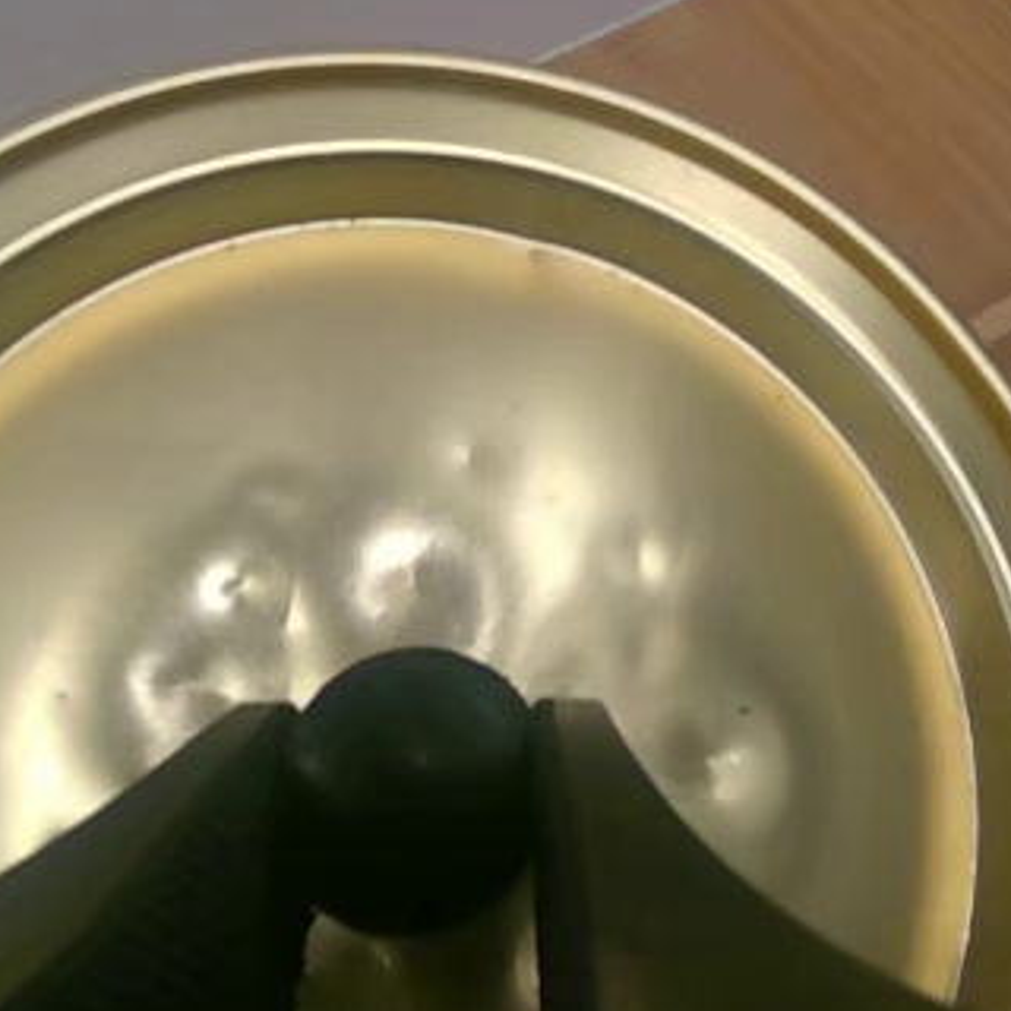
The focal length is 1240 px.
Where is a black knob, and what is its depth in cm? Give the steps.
Pixel: (412, 744)
Edge pixels: (405, 652), (417, 933)
Size in pixels = √((417 - 405)² + (933 - 652)²) = 281 px
Actual size ≈ 2.7 cm
Depth = focal length · actual size / size in pixels = 1240 · 2.7 / 281 = 11.9 cm
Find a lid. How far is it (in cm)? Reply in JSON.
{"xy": [263, 374], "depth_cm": 15.6}
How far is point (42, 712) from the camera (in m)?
0.14
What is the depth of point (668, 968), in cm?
6.8
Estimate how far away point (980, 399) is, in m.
0.15
